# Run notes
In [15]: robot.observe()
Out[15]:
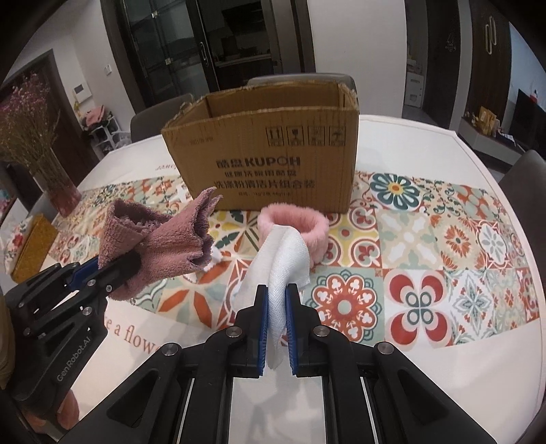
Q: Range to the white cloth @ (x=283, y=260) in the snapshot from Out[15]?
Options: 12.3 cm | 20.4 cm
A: 12.3 cm
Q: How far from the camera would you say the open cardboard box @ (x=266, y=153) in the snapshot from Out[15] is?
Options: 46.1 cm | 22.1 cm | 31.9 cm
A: 22.1 cm
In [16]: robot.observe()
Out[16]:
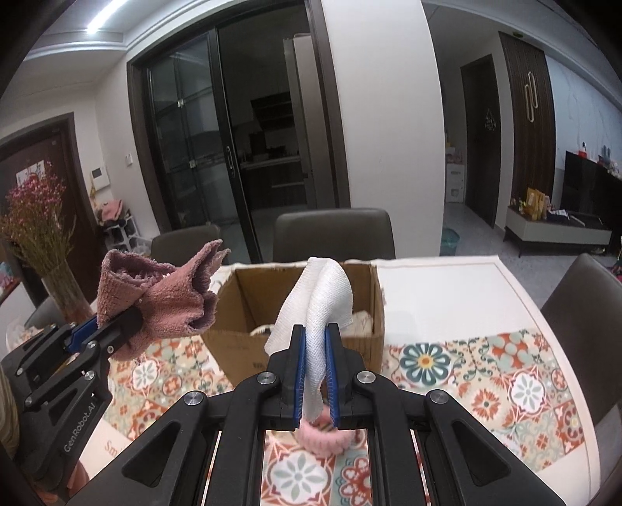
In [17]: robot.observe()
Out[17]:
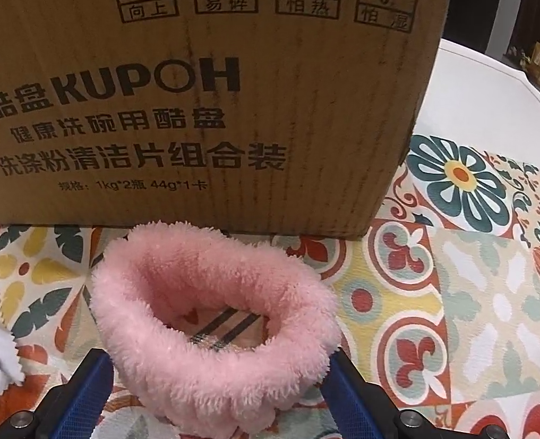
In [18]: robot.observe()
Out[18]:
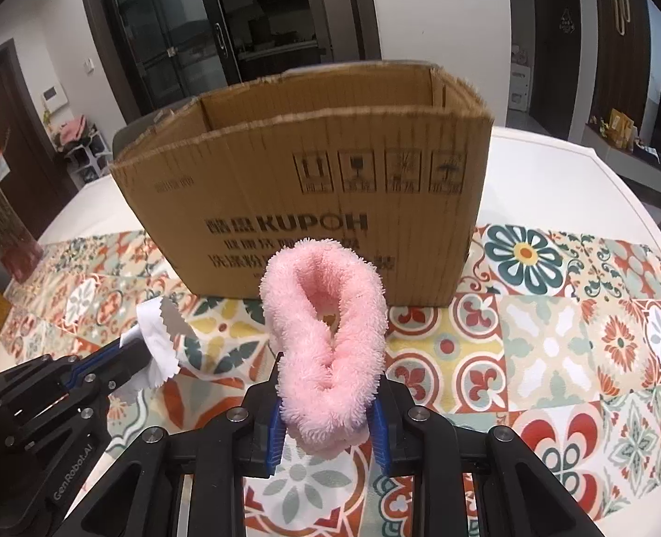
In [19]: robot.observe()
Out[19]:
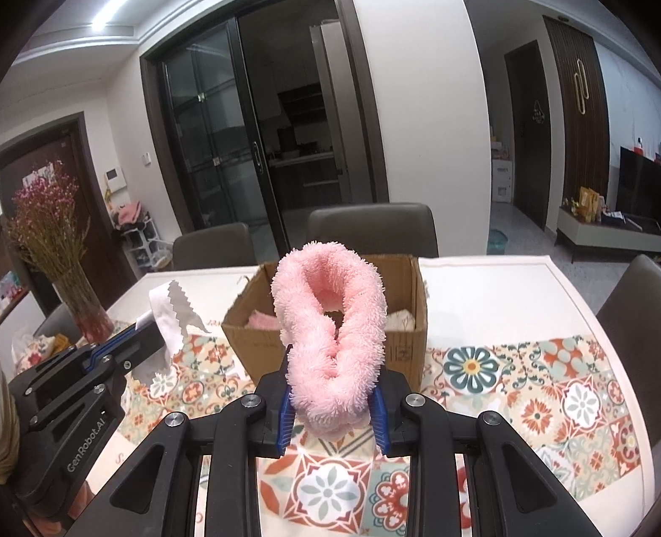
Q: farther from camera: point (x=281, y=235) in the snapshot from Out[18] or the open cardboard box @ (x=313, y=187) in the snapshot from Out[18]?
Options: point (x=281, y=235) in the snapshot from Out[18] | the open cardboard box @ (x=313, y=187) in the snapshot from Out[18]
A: point (x=281, y=235) in the snapshot from Out[18]
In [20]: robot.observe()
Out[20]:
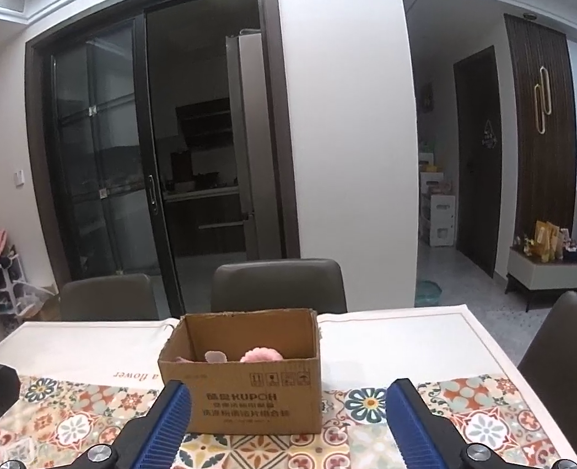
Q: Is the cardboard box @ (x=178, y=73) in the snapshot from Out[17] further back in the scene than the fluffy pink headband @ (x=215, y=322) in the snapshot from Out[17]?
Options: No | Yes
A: No
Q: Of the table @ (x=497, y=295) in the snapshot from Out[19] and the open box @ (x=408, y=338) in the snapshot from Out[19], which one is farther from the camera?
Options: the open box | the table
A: the table
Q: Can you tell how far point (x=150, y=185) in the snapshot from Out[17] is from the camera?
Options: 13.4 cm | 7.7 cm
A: 13.4 cm
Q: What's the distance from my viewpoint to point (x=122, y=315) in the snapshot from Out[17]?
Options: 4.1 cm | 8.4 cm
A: 8.4 cm
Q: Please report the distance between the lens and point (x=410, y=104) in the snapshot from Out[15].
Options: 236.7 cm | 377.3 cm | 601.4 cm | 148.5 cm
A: 236.7 cm
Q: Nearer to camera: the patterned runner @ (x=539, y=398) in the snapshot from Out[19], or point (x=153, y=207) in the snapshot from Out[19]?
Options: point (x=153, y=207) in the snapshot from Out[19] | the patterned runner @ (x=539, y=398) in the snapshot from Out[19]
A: the patterned runner @ (x=539, y=398) in the snapshot from Out[19]
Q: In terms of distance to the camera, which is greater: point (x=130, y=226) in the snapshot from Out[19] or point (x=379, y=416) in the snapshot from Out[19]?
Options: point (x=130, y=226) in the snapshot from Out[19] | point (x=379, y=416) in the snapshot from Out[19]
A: point (x=130, y=226) in the snapshot from Out[19]
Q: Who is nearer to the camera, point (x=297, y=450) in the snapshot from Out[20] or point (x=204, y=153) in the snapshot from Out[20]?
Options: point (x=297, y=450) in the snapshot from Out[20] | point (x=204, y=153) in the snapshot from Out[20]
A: point (x=297, y=450) in the snapshot from Out[20]
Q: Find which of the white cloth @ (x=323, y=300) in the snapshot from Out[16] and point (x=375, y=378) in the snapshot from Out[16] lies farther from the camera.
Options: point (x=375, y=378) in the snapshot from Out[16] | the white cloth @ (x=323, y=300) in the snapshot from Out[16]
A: the white cloth @ (x=323, y=300) in the snapshot from Out[16]
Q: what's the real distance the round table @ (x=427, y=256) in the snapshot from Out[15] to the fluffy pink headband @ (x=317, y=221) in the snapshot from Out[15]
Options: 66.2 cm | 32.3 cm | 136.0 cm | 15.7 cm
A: 15.7 cm
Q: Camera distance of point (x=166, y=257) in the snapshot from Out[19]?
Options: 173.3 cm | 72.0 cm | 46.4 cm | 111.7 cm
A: 173.3 cm
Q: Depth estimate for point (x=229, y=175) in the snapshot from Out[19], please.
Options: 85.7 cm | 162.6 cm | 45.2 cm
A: 162.6 cm
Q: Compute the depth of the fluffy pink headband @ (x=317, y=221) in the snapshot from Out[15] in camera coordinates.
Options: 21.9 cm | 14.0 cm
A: 21.9 cm
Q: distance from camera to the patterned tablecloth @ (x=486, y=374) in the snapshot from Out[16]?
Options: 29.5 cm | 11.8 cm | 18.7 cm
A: 29.5 cm
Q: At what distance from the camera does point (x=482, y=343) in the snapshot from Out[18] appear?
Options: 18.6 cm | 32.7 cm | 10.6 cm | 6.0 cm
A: 18.6 cm
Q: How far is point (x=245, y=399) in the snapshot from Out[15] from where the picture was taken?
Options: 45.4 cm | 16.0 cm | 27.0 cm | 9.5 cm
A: 16.0 cm
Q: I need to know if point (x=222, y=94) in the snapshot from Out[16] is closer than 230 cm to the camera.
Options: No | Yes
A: Yes
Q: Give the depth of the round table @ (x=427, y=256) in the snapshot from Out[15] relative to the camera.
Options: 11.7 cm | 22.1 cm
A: 22.1 cm
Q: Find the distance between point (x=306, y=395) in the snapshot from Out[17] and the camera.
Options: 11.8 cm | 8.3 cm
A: 11.8 cm
